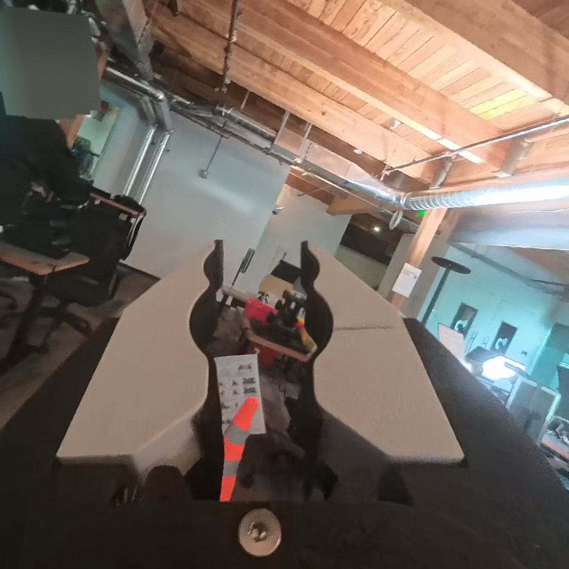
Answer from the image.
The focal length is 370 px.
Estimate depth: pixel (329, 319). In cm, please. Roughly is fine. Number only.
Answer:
10
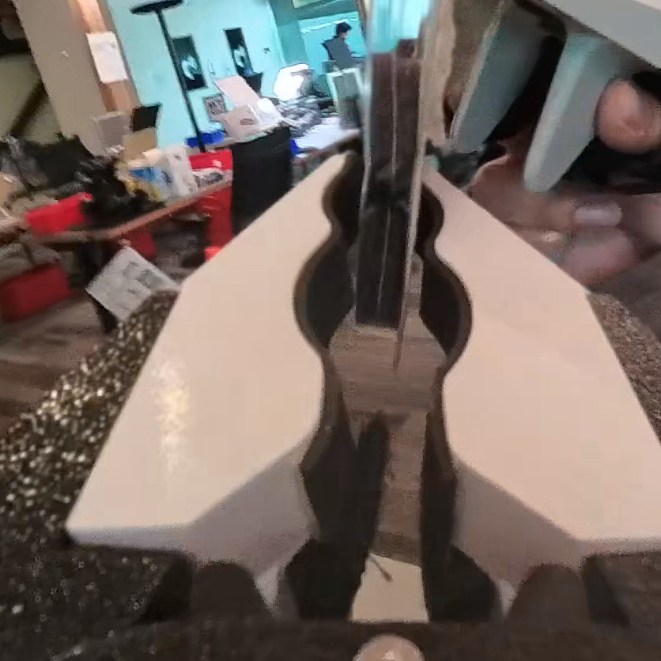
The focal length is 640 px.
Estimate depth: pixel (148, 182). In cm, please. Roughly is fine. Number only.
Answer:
320
